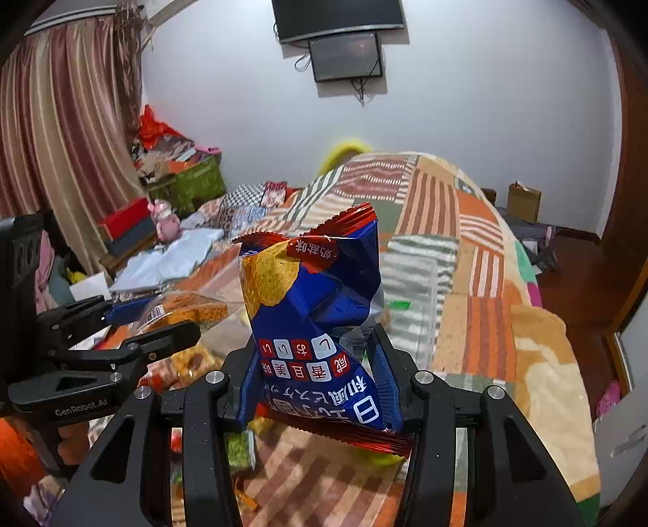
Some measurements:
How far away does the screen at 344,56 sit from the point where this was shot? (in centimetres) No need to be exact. 100cm
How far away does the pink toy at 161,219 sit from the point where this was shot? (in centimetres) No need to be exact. 96cm
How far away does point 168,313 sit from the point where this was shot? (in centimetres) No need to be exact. 14cm
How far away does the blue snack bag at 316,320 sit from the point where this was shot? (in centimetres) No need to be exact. 7cm
